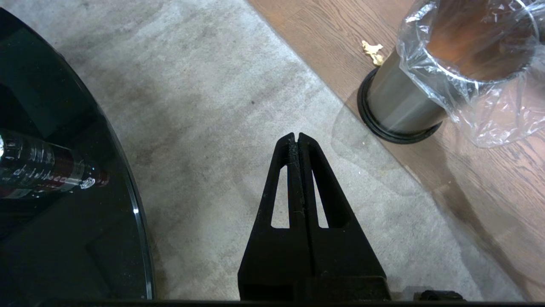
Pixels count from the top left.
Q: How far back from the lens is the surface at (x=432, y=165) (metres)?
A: 0.719
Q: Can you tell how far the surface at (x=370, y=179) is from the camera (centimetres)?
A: 71.3
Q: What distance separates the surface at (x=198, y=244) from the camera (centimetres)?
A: 68.1
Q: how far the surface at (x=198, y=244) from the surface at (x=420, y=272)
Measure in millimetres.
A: 538
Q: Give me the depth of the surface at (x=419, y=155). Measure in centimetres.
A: 72.5
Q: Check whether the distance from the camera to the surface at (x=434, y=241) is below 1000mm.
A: yes
